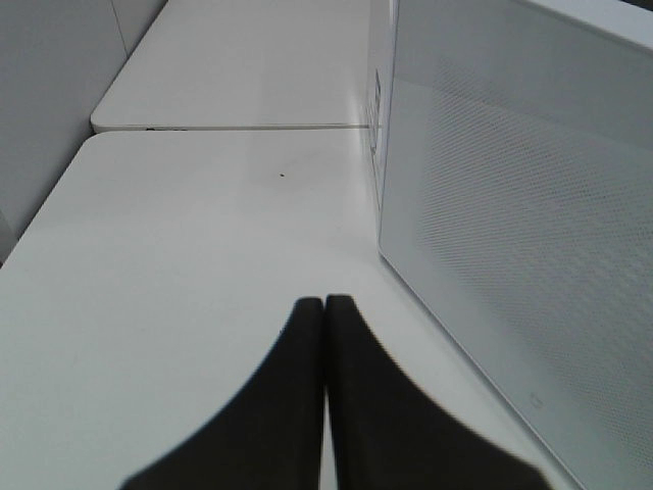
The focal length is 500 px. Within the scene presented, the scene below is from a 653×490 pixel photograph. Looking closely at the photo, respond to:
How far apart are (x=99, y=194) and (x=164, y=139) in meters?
0.12

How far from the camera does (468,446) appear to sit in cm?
6.1

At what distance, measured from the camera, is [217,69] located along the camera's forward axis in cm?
77.1

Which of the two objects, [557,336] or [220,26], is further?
[220,26]

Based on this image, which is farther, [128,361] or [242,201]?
[242,201]

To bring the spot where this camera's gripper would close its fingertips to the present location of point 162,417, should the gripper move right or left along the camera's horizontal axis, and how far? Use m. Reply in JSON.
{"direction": "left", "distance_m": 0.109}

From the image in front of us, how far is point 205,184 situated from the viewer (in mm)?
550

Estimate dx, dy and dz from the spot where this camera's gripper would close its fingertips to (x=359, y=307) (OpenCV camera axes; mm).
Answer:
(29, 38, 291)

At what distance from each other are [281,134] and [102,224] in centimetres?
23.7

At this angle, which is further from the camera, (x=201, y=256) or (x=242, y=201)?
(x=242, y=201)

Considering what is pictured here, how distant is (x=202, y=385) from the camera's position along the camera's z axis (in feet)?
1.18

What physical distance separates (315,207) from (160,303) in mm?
178

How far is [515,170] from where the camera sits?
0.887 ft

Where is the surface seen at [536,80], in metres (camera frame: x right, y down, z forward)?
(0.100, -0.067, 0.240)

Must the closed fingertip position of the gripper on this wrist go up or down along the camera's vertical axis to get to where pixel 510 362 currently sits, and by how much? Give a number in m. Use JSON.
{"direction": "down", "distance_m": 0.058}

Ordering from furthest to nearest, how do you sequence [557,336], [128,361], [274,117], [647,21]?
[274,117]
[128,361]
[557,336]
[647,21]

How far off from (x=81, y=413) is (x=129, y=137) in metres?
0.38

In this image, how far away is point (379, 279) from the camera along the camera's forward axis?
0.44m

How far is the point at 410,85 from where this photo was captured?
331 millimetres

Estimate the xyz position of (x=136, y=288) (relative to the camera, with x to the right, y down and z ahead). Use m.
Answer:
(-0.161, 0.056, 0.432)

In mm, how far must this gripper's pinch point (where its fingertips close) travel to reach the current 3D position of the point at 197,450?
59

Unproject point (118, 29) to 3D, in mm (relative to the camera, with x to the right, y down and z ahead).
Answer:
(-309, -291, 763)

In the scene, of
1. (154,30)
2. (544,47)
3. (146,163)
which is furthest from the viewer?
(154,30)

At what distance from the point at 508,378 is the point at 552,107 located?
18.5 centimetres

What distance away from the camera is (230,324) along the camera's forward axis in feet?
1.31

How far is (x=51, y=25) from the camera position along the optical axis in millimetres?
573

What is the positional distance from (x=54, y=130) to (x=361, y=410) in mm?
605
